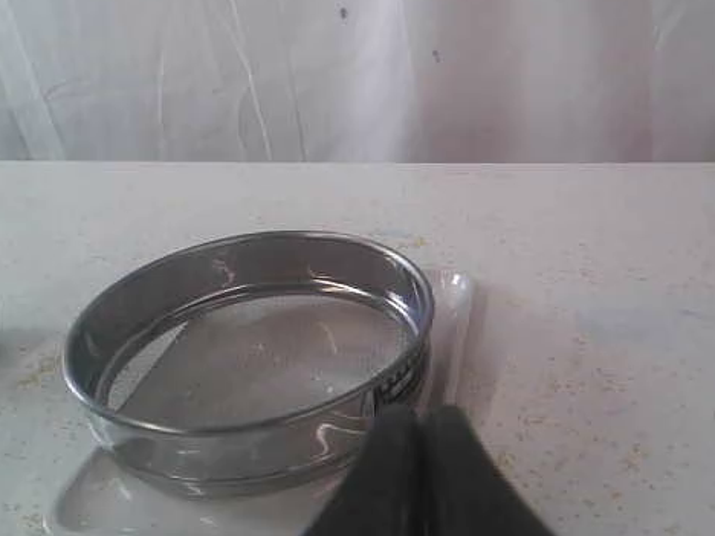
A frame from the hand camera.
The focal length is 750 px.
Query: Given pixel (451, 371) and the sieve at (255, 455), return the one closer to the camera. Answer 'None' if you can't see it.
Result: sieve at (255, 455)
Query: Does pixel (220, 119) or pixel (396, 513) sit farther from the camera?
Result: pixel (220, 119)
